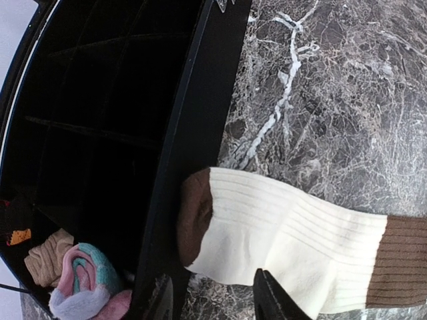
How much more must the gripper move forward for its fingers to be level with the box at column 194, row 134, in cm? Still 6.9 cm.
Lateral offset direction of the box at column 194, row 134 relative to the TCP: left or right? Left, judging by the image.
